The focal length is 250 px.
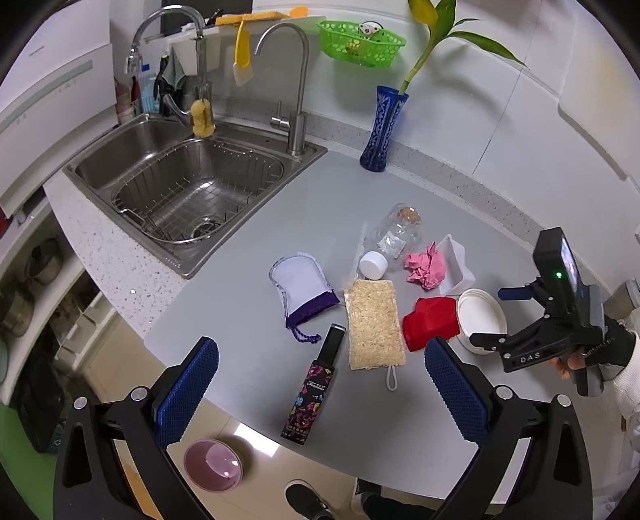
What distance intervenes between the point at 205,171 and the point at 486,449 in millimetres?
682

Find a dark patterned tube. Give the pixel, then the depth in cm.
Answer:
(314, 391), 20.1 cm

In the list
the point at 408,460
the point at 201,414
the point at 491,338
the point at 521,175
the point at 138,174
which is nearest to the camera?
the point at 408,460

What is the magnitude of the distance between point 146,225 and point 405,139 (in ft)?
1.715

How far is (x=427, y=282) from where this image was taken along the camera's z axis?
29.8 cm

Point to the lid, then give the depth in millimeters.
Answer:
(481,319), 290 millimeters

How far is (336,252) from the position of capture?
0.334 m

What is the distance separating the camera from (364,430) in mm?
200

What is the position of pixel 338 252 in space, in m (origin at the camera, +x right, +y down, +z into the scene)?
(0.025, -0.010, 0.335)

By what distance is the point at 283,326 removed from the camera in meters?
0.260

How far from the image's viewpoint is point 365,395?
224 mm

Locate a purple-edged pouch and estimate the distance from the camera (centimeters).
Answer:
(304, 286), 25.7 centimeters

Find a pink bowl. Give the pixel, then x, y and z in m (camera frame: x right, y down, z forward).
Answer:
(213, 470), at (-0.419, 0.808, 0.632)

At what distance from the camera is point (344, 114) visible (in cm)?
48.8

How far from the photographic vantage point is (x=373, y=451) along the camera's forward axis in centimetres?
18.7

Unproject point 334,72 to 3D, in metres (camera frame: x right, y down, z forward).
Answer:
(0.030, -0.405, 0.422)

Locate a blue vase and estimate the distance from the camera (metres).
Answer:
(382, 129), 0.409 metres

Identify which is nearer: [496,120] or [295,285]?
[295,285]

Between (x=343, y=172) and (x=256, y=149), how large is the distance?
202mm

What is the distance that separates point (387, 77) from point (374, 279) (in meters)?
0.406

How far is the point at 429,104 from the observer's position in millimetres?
385

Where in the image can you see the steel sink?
(199,187)
